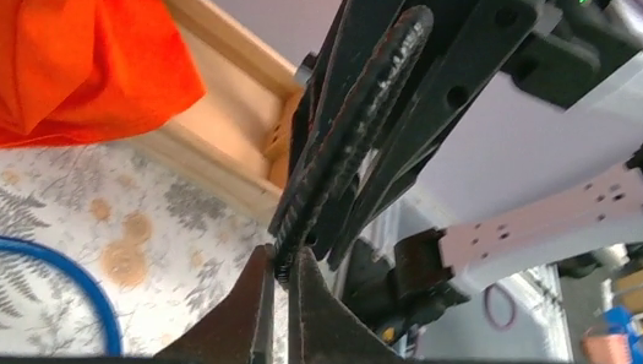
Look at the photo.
hey which is further back, the surface at x=240, y=137 or the surface at x=159, y=152
surface at x=240, y=137
How much farther away does the surface at x=485, y=331 sit than the surface at x=345, y=80? (in millimeters) No need to be exact.
663
Depth to the surface at x=635, y=338, please. (in millimeters) No need to be exact.
3677
Could you check which is nearer to the camera, the surface at x=502, y=222 or the surface at x=114, y=333?
surface at x=114, y=333
